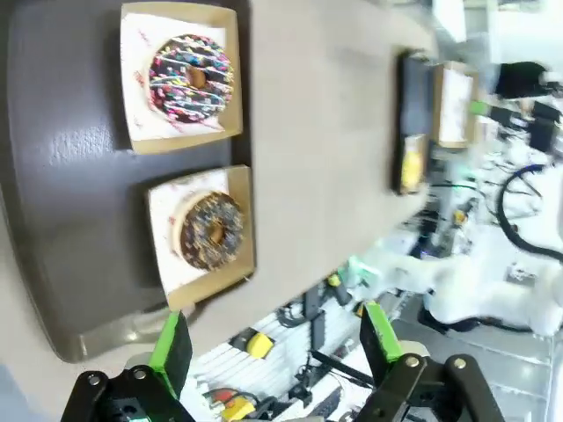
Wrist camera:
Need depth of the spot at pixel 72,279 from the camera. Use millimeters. 271 mm
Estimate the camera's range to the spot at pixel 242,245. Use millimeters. 404 mm
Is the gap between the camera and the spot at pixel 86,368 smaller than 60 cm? Yes
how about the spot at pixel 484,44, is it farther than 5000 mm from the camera No
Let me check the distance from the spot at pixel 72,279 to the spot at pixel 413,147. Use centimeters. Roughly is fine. 78 cm
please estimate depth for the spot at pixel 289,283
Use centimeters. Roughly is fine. 55 cm
